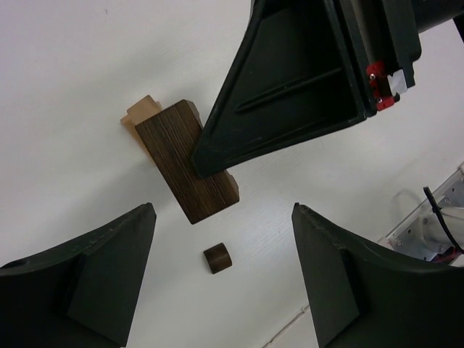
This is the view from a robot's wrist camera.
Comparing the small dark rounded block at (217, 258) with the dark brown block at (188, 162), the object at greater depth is the small dark rounded block.
